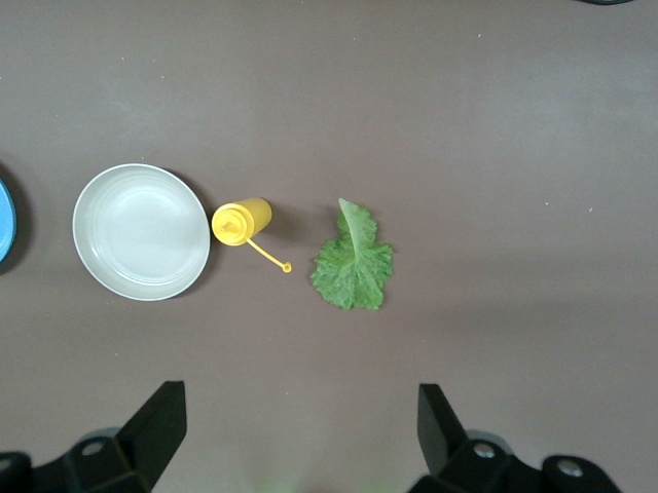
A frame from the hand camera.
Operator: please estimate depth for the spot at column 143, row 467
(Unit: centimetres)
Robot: 12 centimetres.
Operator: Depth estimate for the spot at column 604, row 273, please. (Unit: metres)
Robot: Close to 0.58 metres.
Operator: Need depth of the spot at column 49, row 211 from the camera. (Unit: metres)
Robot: Depth: 0.59 metres.
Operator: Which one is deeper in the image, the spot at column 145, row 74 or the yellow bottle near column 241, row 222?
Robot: I think the spot at column 145, row 74.
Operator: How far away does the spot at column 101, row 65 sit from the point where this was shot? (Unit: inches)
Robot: Depth: 21 inches.
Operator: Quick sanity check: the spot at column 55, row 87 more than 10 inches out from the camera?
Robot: Yes
